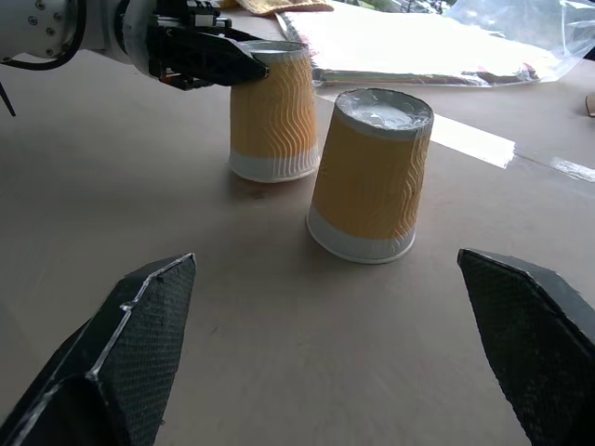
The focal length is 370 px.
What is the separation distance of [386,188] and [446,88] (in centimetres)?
30.0

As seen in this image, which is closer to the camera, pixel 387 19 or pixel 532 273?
pixel 532 273

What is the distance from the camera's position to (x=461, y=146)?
0.327 metres

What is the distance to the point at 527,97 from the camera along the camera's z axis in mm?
433

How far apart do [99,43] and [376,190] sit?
22.7cm

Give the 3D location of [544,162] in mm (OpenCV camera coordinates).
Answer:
(218, -53, 316)

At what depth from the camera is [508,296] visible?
0.258 feet

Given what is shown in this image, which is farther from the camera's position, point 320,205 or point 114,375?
point 320,205

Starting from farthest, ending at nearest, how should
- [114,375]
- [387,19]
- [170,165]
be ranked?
1. [387,19]
2. [170,165]
3. [114,375]

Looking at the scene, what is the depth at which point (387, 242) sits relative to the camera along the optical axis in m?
0.219

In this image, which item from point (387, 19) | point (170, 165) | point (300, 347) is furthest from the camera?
point (387, 19)

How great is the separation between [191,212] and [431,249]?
159mm

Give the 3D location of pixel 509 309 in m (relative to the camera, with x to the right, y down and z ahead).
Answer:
(0.046, 0.019, 0.078)

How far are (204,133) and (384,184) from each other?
195 millimetres

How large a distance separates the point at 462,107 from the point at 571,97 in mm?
168

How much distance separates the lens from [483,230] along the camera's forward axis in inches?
9.57

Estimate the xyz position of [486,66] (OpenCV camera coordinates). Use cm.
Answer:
(24.3, -19.7, 45.8)

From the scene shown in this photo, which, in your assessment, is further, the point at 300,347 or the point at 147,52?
the point at 147,52

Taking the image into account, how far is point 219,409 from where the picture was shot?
0.501 ft

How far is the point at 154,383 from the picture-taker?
73mm

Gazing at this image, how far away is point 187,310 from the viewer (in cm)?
9.3

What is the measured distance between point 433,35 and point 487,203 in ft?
1.255

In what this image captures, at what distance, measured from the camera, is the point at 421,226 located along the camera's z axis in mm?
245
